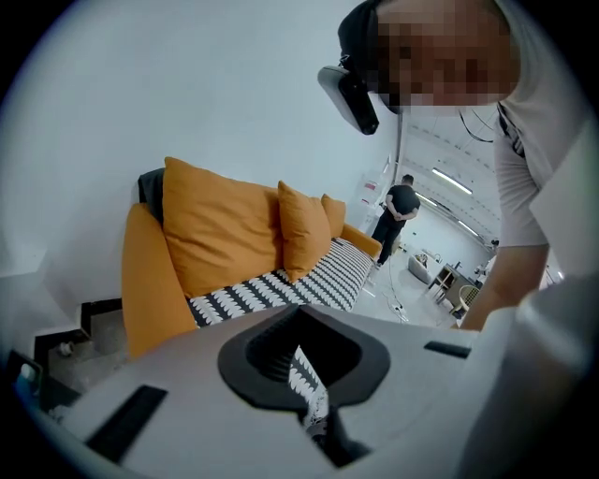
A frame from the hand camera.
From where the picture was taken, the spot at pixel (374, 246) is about 1645 millimetres away.
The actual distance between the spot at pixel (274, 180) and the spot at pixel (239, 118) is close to 397 millimetres.
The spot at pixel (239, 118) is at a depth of 474 millimetres.
